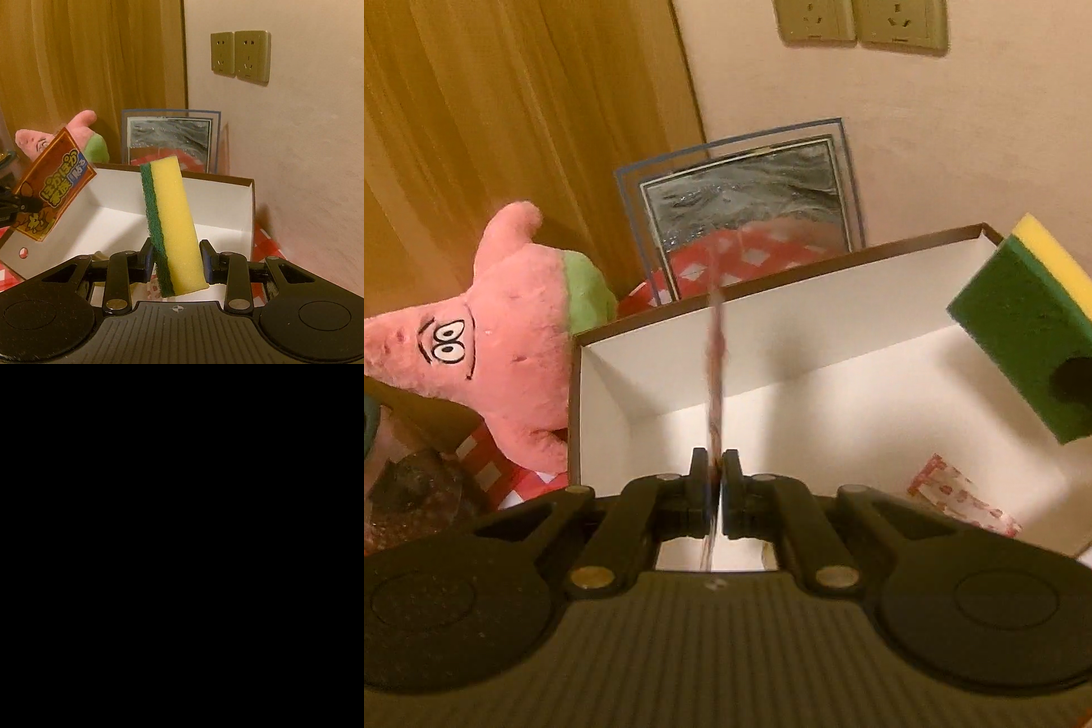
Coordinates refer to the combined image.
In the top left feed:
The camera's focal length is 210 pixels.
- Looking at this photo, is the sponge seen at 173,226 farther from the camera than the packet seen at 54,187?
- No
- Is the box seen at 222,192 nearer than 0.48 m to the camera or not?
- Yes
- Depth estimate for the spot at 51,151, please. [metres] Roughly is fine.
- 0.21 m
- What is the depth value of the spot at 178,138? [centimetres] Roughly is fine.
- 43 cm
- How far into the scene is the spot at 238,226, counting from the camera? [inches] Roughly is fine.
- 14 in
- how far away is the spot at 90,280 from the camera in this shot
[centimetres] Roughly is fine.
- 8 cm
